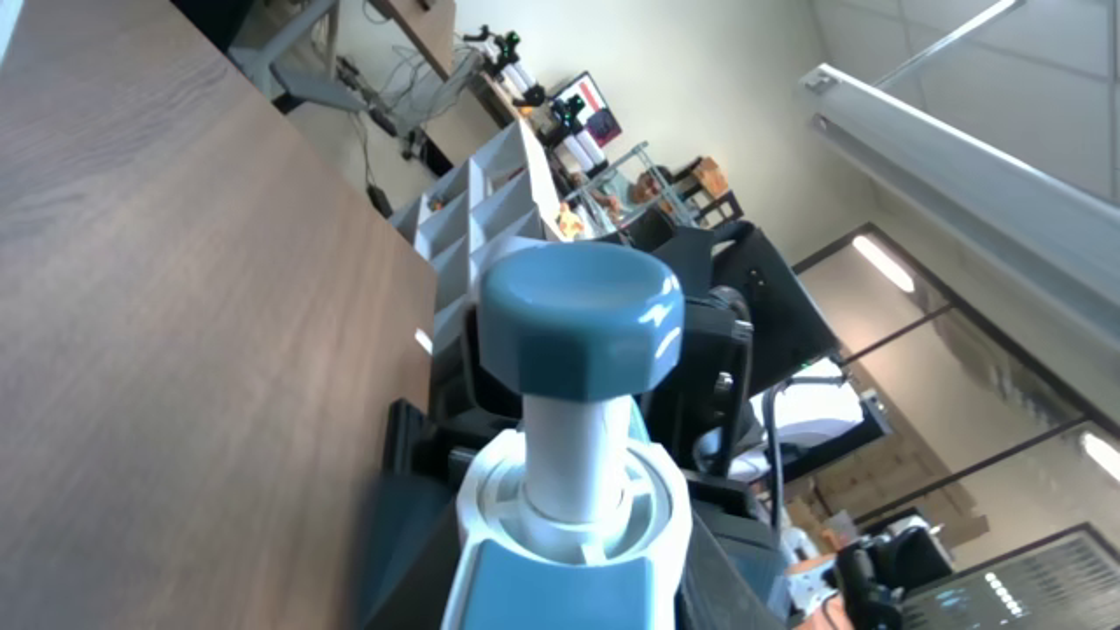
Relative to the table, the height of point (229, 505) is 0.0 centimeters.
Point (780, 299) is 37.9 centimeters above the table.
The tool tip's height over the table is 31.7 centimeters.
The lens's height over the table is 36.1 centimeters.
